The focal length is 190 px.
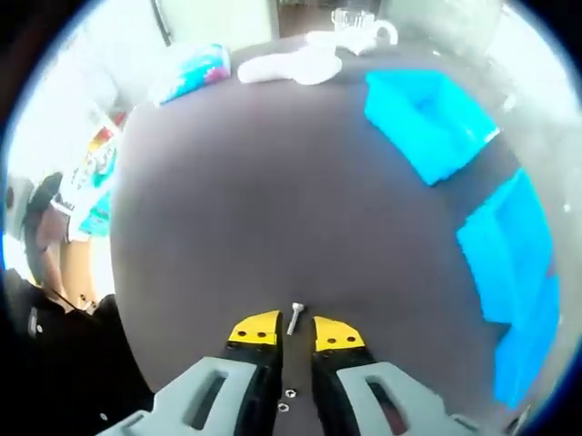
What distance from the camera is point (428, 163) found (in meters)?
0.138

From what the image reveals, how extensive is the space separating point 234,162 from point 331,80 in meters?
0.175

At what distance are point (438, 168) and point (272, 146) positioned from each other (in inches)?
6.01

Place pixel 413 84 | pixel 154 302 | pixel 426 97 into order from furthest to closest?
pixel 426 97, pixel 413 84, pixel 154 302

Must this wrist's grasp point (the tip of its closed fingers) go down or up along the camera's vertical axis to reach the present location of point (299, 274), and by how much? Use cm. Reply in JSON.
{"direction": "up", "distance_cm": 2.0}

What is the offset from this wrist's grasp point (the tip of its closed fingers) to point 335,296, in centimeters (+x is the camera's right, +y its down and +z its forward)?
(1.2, -0.4, 0.1)

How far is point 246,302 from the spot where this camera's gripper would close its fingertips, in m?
0.051

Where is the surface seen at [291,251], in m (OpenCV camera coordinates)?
(-0.008, 0.019, 0.140)

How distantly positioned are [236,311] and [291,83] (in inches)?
10.37

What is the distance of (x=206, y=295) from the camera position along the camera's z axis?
13.0cm

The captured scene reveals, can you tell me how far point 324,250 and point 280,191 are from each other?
5.9cm

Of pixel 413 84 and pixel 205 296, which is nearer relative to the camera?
pixel 205 296

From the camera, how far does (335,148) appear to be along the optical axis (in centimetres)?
16.6

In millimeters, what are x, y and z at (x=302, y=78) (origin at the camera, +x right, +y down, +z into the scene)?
(1, -187, 196)

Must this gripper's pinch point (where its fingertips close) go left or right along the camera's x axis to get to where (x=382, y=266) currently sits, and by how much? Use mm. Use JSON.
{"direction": "right", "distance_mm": 49}

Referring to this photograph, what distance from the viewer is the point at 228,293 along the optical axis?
0.430 feet

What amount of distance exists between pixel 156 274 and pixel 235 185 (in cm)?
11.2

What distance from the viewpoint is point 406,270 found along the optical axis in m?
0.132

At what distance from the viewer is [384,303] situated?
0.126m

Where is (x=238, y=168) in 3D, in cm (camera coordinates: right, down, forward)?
(-5.7, -5.1, 16.3)

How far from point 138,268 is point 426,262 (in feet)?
0.867

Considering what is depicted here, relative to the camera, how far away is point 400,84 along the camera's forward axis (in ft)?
0.497

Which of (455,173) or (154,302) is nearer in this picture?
(154,302)

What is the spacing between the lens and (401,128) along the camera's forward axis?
146 millimetres

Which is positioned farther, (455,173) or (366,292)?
(455,173)

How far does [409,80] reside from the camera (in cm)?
14.9

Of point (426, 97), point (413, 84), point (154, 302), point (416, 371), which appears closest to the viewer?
point (416, 371)
